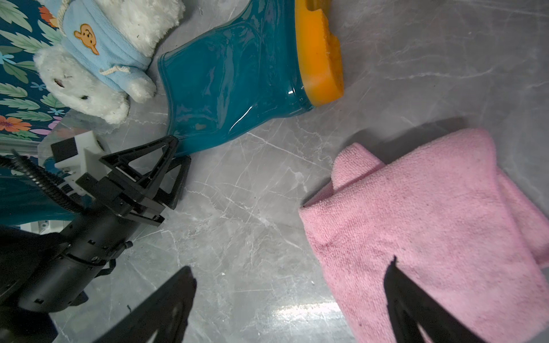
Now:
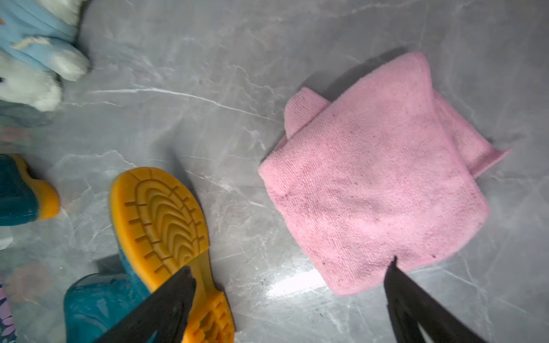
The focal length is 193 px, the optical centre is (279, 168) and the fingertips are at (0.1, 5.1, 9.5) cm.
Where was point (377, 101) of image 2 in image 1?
[434, 171]
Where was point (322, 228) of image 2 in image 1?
[363, 288]
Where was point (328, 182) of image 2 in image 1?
[373, 241]
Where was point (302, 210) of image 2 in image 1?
[343, 265]
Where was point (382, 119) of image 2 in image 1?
[437, 188]
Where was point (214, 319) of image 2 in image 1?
out of view
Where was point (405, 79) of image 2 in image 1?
[467, 155]
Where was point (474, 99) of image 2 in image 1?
[542, 181]
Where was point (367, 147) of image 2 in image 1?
[419, 214]
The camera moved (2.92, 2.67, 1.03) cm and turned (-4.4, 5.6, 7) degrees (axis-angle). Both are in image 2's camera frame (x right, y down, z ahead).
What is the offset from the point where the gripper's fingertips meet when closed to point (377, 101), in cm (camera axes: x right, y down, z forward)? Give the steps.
Same point in image 1: (434, 171)
Lens distortion: small, but non-square pixels can throw off triangulation
Depth by eye ≈ 16.0 cm
Right of the camera ≈ 8.2 cm
Down from the camera ≈ -5.2 cm
From the fingertips = (right, down, depth) - fingertips = (8.2, -5.2, 16.0) - (0.1, 5.1, 9.5) = (8.1, -10.3, 6.5) cm
Between the fingers? no
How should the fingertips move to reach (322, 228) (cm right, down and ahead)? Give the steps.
Same point in image 1: (363, 288)
Lens distortion: small
With the camera's turn undone = (363, 288) rotated by (4.4, -5.6, -7) degrees = (350, 255)
Disparity in x = 350 - 322 = 28 px
Pixels from centre = 350 - 279 = 71 px
Depth = (focal length × move right - pixels from centre × move ahead) / disparity = (193 × 2.92 - 71 × 1.03) / 28 = (563.56 - 73.13) / 28 = 490.43 / 28 = 17.5 cm
Right of the camera ≈ 4.0 cm
Down from the camera ≈ 5.1 cm
From the fingertips = (right, down, depth) - fingertips = (4.0, 5.1, 17.5) - (0.1, 5.1, 9.5) = (3.9, 0.0, 8.0) cm
Between the fingers? no
